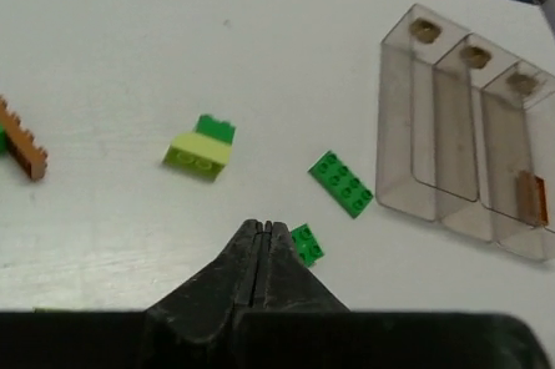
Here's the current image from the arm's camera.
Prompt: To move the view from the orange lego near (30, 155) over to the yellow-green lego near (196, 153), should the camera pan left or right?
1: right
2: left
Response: 1

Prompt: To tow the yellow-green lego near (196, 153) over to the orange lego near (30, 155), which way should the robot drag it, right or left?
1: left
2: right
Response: 1

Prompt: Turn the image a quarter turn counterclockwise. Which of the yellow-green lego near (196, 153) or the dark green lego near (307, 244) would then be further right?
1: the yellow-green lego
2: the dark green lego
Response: 2

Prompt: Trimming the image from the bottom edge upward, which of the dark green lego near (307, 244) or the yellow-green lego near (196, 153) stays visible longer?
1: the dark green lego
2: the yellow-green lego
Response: 2

